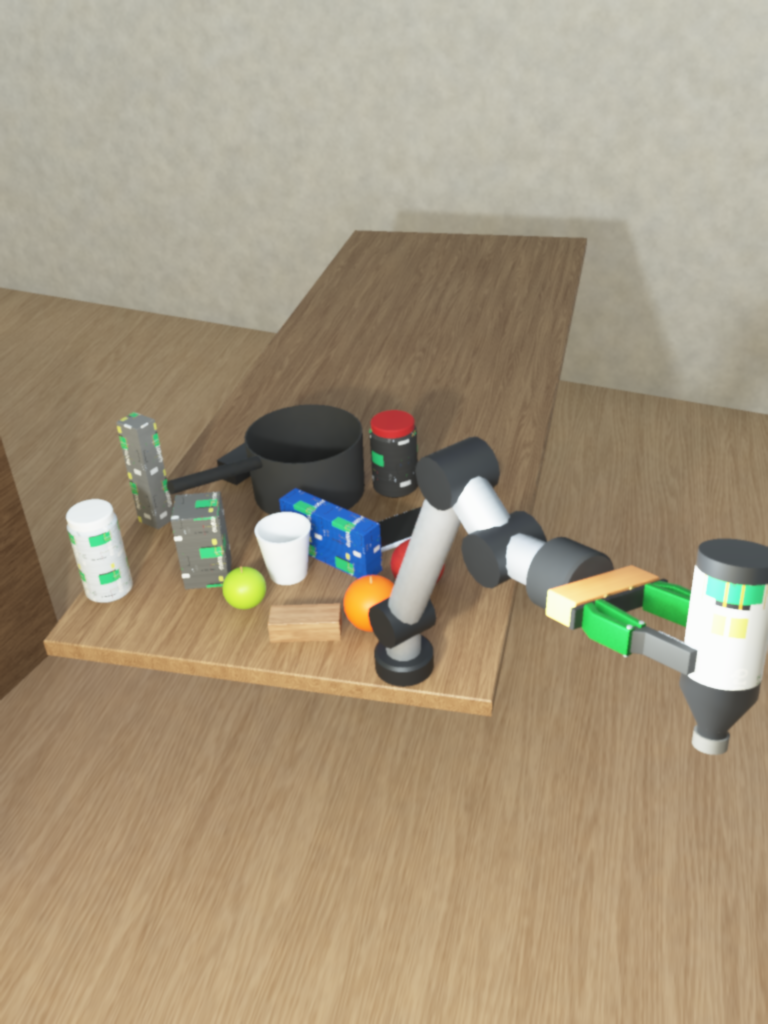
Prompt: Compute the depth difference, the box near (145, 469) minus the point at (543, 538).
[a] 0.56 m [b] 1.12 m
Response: a

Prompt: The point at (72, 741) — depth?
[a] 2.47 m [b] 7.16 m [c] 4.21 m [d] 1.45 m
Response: a

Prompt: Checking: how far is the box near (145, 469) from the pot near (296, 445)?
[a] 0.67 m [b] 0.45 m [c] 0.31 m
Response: c

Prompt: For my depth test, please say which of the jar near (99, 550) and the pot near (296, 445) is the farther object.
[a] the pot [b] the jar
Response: a

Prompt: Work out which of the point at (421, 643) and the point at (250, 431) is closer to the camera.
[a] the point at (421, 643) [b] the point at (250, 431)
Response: a

